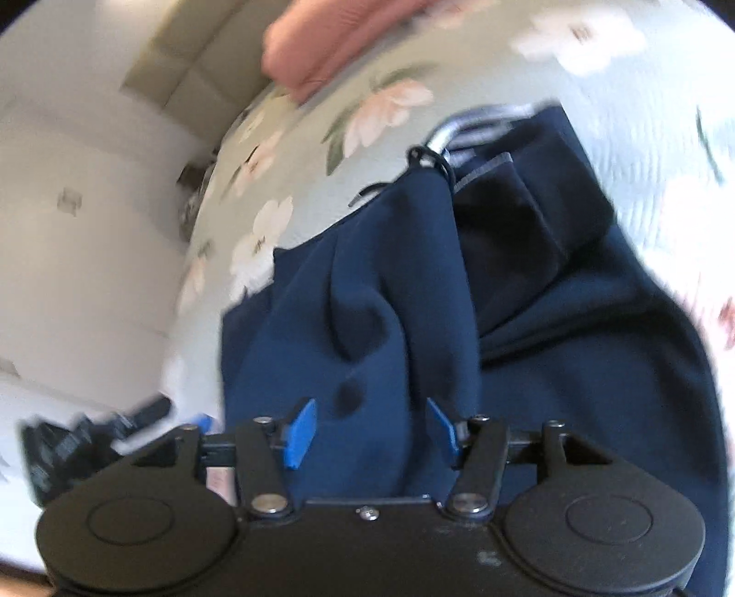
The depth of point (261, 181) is 70.3 cm.
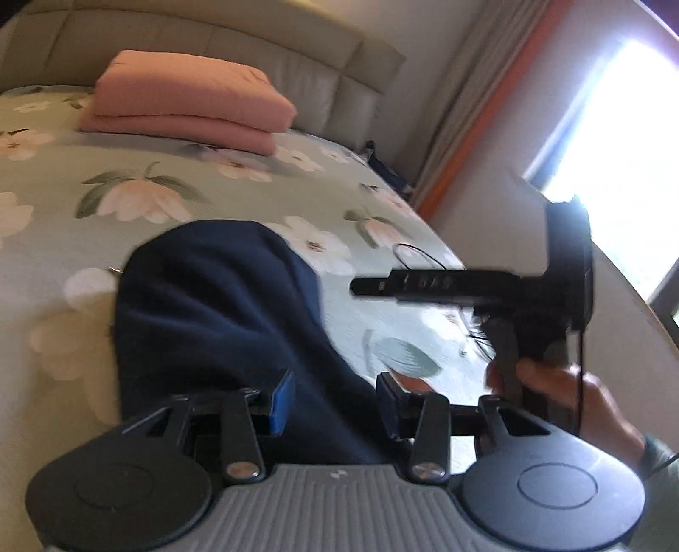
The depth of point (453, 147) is 158.1 cm.
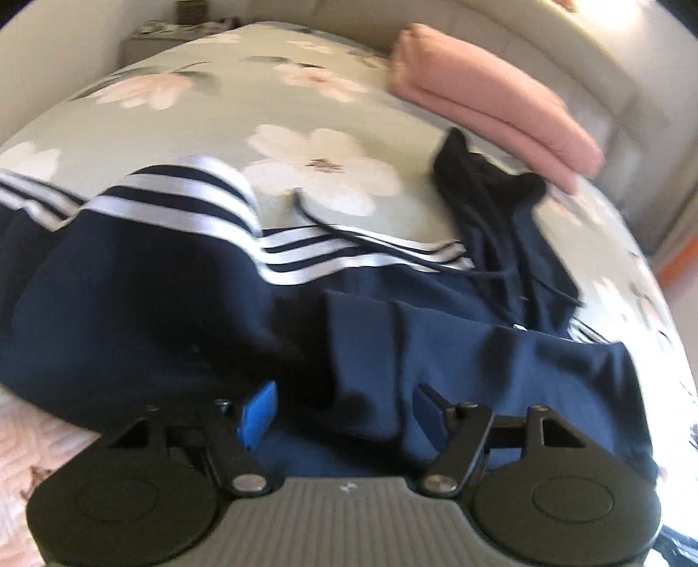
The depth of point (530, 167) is 73.1 cm.
